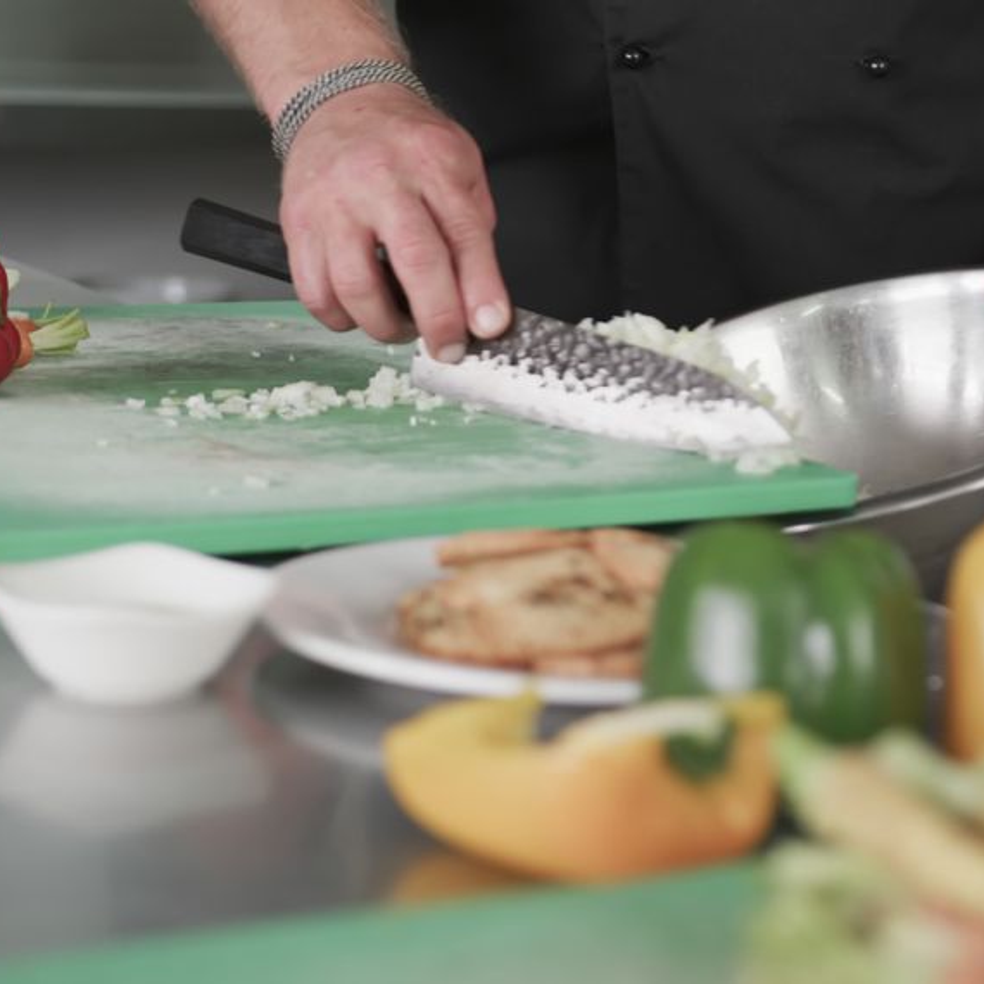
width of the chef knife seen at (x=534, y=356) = 5 centimeters
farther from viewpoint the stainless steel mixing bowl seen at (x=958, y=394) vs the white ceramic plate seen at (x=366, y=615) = The stainless steel mixing bowl
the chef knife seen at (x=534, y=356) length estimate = 32 centimeters
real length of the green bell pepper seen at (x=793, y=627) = 9 centimeters
